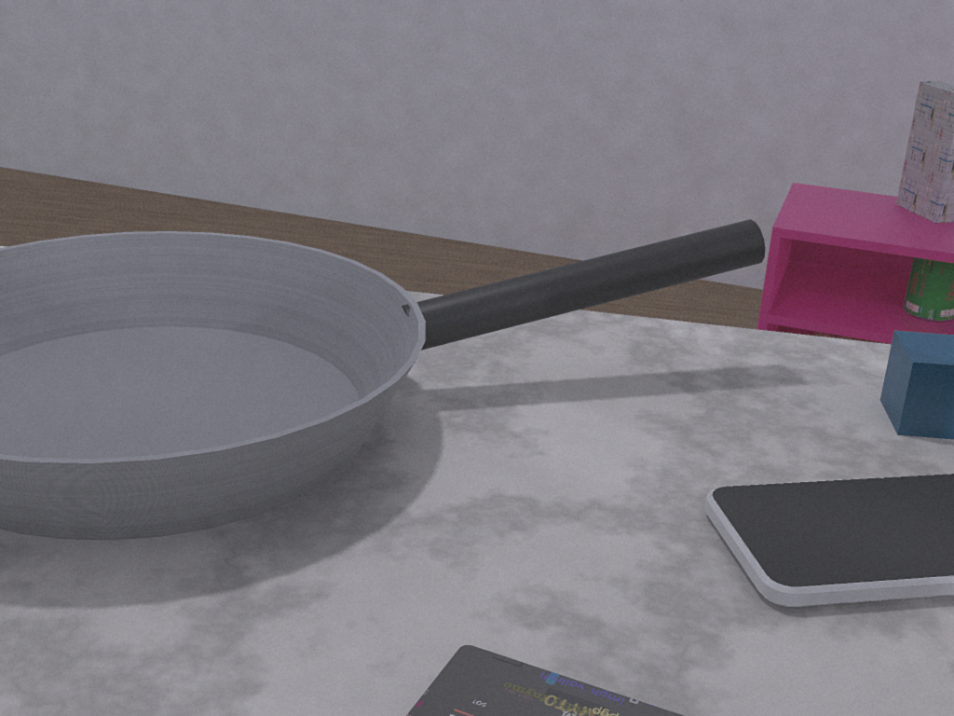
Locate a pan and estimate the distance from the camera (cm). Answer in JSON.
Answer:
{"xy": [238, 365], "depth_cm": 56.8}

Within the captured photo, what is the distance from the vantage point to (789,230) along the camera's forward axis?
171.6cm

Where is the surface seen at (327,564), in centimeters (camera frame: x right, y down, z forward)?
(-5.3, 7.3, 43.0)

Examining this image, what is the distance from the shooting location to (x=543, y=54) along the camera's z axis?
133.50 inches

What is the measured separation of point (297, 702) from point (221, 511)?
100 millimetres

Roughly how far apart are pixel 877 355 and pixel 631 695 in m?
0.316

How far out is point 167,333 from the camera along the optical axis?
1.966ft

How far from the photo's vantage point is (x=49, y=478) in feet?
1.328

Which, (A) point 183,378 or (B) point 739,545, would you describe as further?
(A) point 183,378

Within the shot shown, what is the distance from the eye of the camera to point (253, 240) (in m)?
0.610

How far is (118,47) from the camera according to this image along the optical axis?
151.44 inches

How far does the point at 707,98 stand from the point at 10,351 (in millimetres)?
2925

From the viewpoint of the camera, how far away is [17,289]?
57.9 centimetres

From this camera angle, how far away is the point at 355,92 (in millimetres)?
3628

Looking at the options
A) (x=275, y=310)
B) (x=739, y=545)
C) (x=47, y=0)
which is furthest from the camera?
(x=47, y=0)

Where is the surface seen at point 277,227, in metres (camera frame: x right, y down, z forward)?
(-0.613, -0.398, 3.723)

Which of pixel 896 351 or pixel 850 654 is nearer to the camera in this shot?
pixel 850 654

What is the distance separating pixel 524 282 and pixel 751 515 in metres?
0.154
